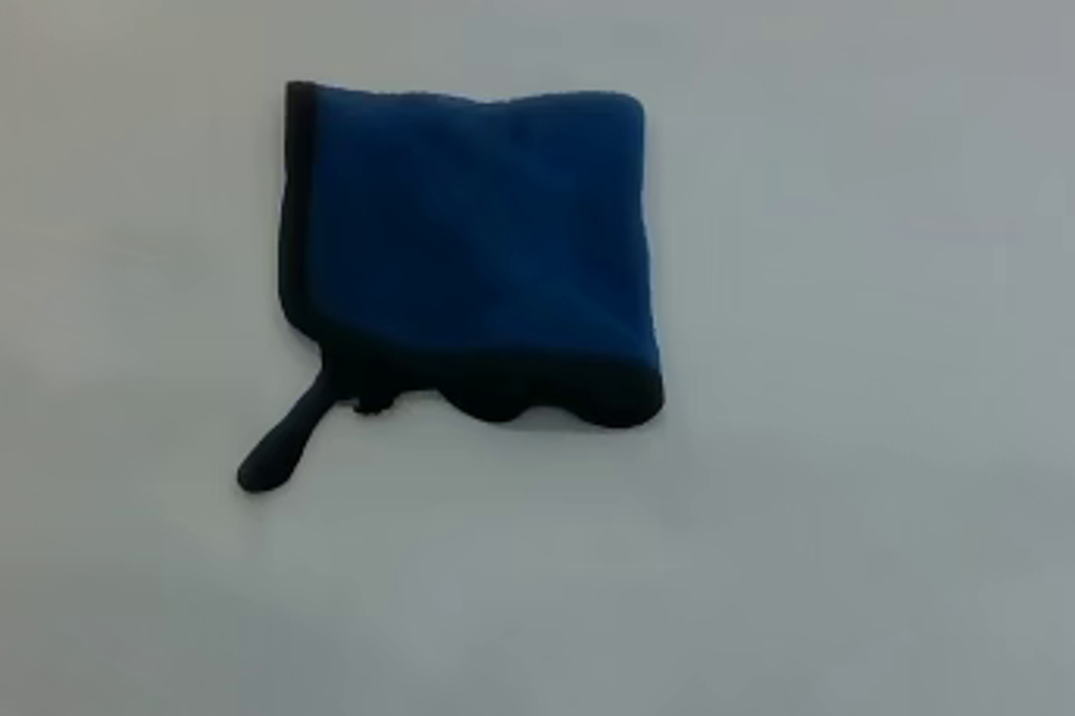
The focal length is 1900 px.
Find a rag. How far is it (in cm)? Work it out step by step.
Position in the image: (476, 254)
Opposite edges: (279, 287), (647, 299)
Apparent size = √((647 - 279)² + (299 - 287)²) = 368 px
True size ≈ 11.1 cm
Distance from the camera = focal length · true size / apparent size = 1900 · 11.1 / 368 = 57.3 cm
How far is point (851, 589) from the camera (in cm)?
53.7
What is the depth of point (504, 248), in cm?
57.3
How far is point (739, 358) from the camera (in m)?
0.570
